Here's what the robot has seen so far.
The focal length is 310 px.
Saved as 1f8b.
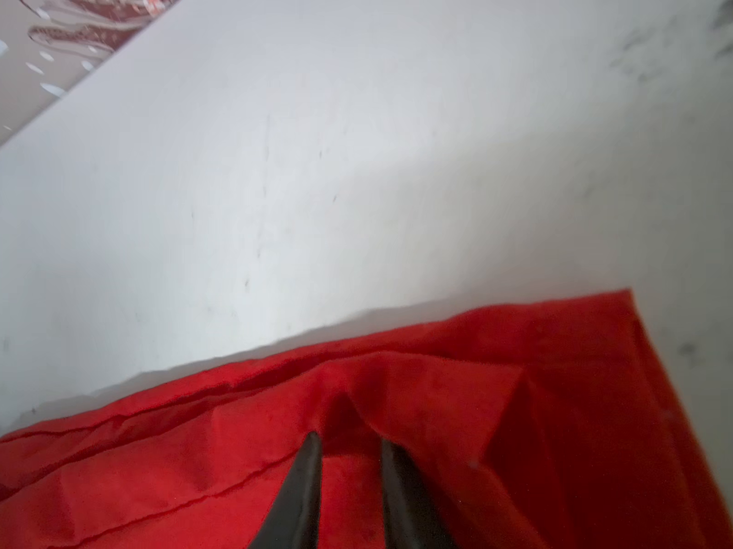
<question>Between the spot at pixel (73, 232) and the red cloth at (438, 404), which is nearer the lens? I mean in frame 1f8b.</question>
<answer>red cloth at (438, 404)</answer>
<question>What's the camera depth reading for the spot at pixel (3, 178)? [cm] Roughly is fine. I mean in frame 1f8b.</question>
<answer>33</answer>
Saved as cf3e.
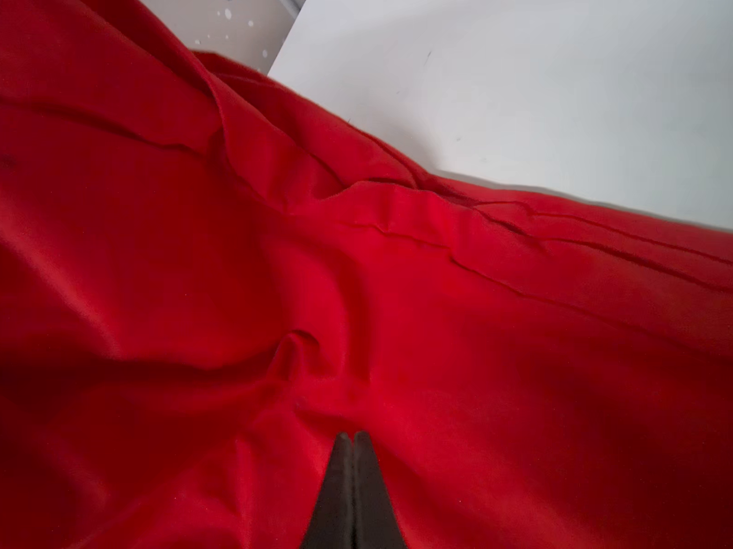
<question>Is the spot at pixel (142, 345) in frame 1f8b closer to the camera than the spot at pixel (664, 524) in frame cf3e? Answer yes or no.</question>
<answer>no</answer>
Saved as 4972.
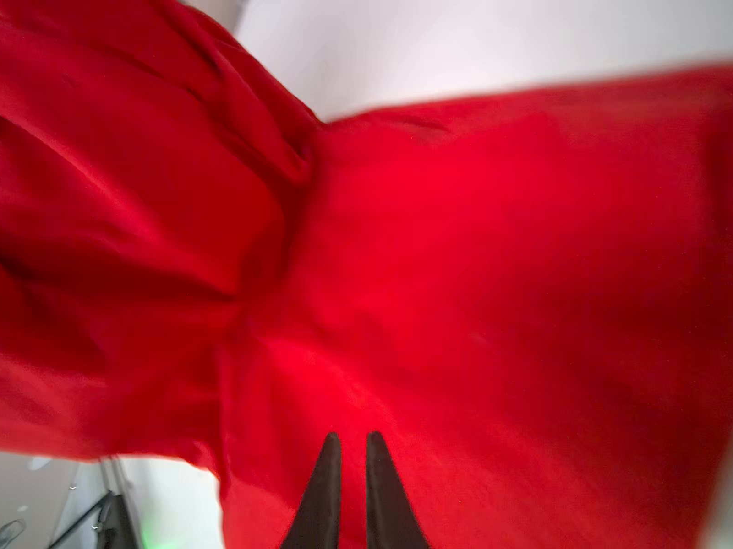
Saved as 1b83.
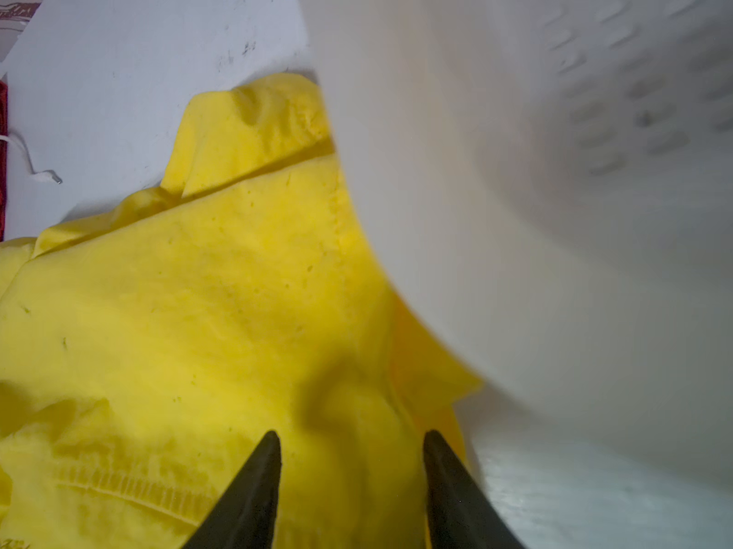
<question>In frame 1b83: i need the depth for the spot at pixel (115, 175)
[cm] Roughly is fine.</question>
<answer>26</answer>
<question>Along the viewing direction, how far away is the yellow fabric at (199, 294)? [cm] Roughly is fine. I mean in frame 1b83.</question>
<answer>13</answer>
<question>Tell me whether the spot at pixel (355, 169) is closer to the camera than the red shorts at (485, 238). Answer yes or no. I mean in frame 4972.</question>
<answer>no</answer>
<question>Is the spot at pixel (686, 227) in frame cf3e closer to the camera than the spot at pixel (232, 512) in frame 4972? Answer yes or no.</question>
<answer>yes</answer>
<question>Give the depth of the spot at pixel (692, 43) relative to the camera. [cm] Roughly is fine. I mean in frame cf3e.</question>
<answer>16</answer>
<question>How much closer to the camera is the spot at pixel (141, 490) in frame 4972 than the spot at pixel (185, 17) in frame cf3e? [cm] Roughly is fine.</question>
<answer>6</answer>
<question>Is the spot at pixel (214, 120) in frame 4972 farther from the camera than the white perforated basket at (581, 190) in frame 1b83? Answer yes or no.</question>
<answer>yes</answer>
